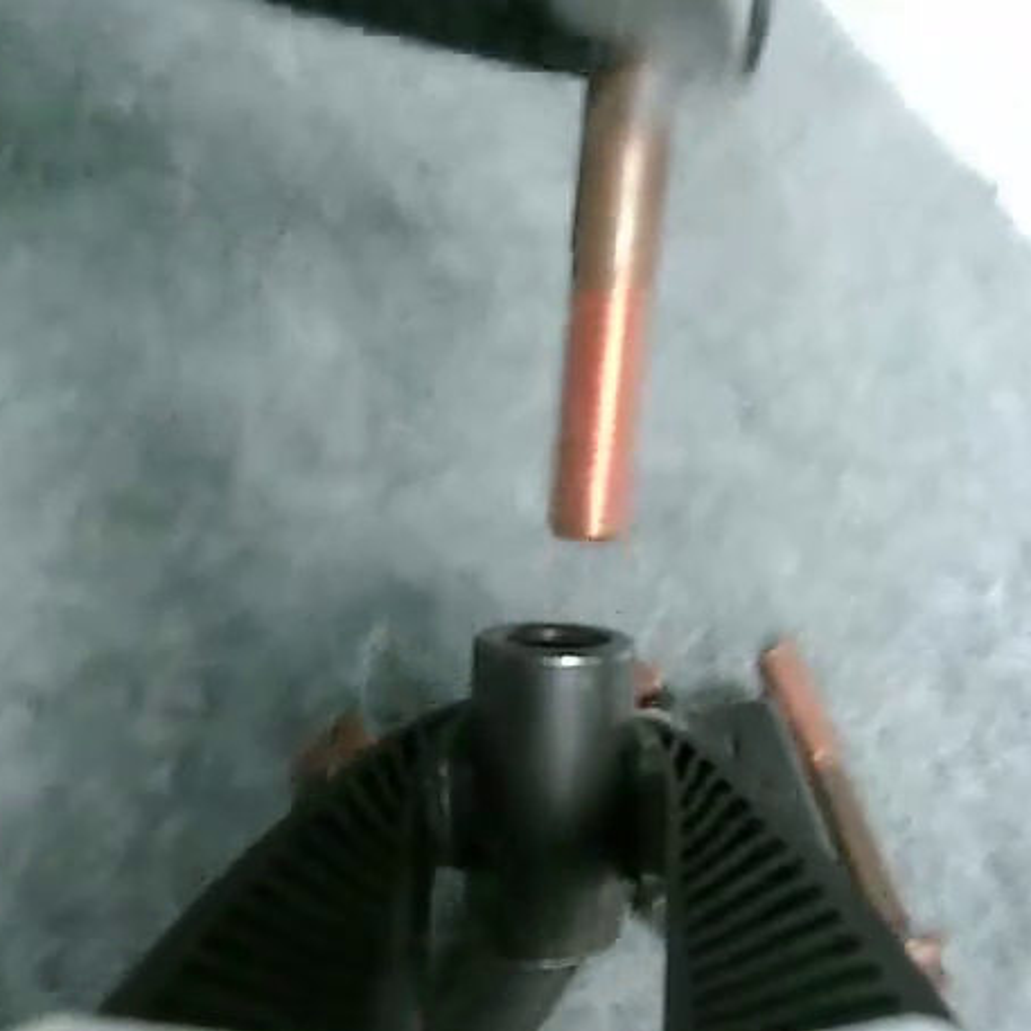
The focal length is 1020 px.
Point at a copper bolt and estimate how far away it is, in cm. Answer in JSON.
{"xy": [628, 118], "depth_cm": 10.7}
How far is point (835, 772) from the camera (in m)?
0.213
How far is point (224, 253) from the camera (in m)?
0.222
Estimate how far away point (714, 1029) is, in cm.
8.0
